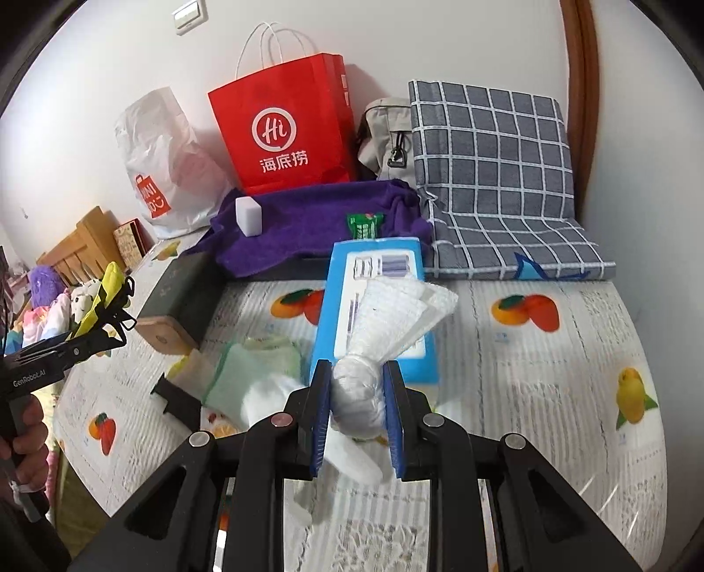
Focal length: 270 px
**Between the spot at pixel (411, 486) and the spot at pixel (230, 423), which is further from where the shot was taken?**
The spot at pixel (230, 423)

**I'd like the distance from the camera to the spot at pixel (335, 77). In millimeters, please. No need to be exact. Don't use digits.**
Three hundred forty millimetres

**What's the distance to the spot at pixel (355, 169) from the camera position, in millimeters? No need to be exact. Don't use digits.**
Four hundred fifty-nine millimetres

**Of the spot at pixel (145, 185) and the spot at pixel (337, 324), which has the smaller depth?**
The spot at pixel (337, 324)

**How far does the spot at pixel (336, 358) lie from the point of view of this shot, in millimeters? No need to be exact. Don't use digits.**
One hundred eighty-six millimetres

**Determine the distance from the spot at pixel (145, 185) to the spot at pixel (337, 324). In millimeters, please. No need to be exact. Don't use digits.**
Five hundred millimetres

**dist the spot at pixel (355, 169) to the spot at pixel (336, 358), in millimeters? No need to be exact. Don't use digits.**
Three hundred ninety-one millimetres

